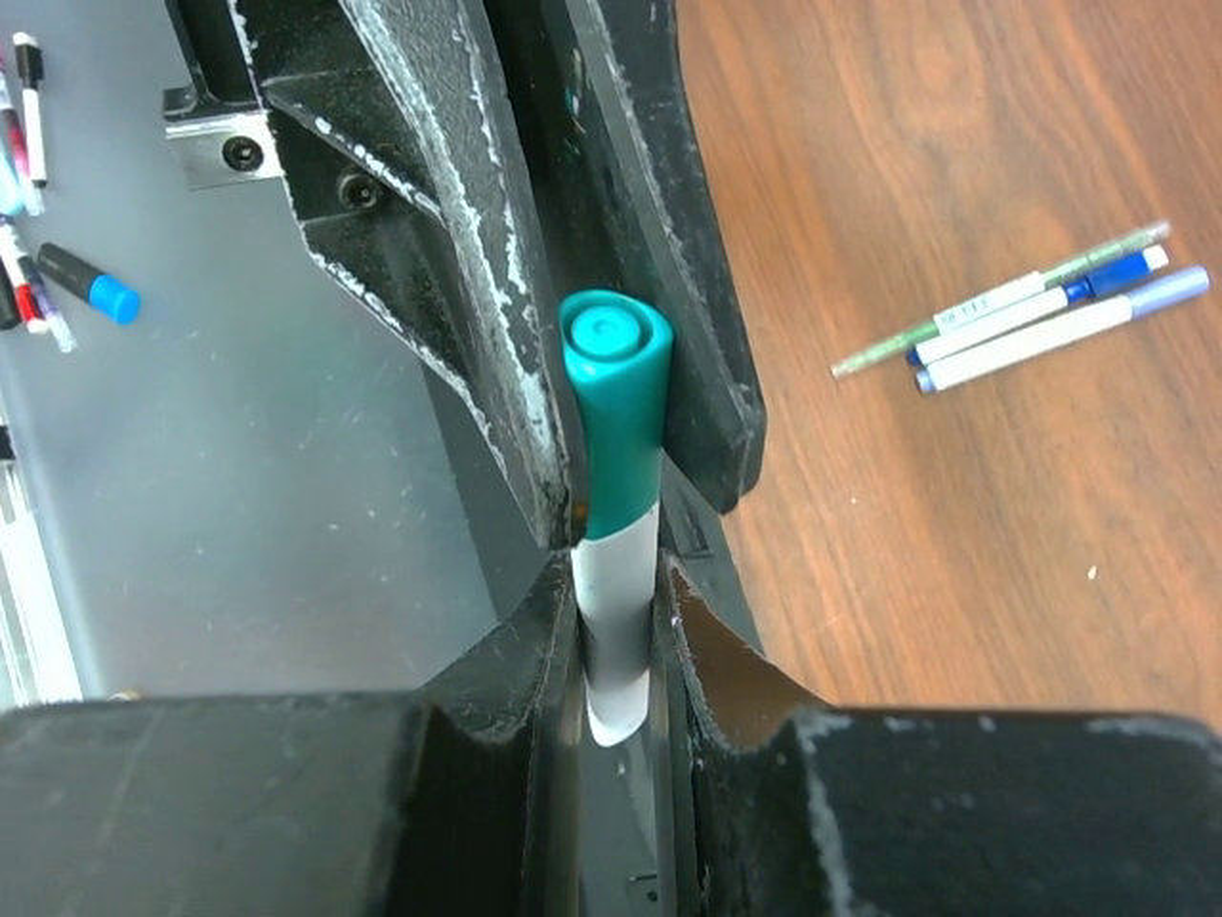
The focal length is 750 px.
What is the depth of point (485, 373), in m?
0.080
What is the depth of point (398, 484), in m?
0.475
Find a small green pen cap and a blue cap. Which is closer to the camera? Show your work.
Small green pen cap: at (617, 339), depth ~ 7.6 cm
Blue cap: at (111, 297), depth ~ 54.1 cm
Compare the depths: 7.6 < 54.1
Closer to the camera: small green pen cap
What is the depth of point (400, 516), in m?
0.476
